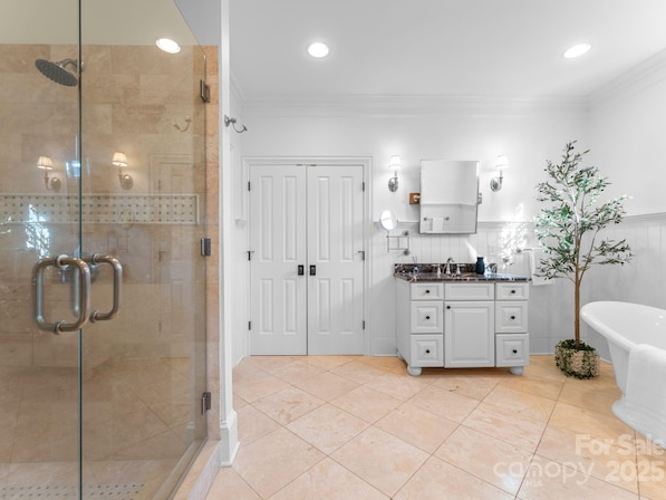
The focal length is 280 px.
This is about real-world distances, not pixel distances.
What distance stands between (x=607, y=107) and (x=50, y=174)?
177 inches

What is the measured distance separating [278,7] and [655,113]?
131 inches

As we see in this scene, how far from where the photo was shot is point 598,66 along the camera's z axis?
253cm

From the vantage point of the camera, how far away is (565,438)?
5.49 ft

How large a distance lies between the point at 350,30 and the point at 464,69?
119 cm

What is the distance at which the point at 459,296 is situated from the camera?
2.49 meters

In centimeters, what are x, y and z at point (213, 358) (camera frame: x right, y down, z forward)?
(-65, 59, 151)

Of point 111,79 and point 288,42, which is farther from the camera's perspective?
point 288,42

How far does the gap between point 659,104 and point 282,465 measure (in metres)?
4.10

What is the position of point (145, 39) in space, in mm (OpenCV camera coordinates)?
(-820, -920, 1213)

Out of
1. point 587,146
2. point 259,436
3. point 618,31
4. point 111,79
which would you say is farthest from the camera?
point 587,146

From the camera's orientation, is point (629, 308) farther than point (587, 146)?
No

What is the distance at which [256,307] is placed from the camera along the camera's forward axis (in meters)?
2.99

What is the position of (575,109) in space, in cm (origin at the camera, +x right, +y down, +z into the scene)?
(268, -155, 306)

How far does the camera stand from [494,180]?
3.02m

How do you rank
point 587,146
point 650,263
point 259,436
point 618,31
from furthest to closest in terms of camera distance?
1. point 587,146
2. point 650,263
3. point 618,31
4. point 259,436

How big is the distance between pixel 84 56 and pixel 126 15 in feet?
0.96

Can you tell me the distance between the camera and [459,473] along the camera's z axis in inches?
55.5

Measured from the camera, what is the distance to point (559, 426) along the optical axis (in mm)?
1778

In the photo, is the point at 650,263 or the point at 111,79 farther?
the point at 650,263

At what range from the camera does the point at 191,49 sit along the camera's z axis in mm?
1413

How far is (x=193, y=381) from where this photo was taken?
144 cm

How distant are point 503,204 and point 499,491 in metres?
2.64
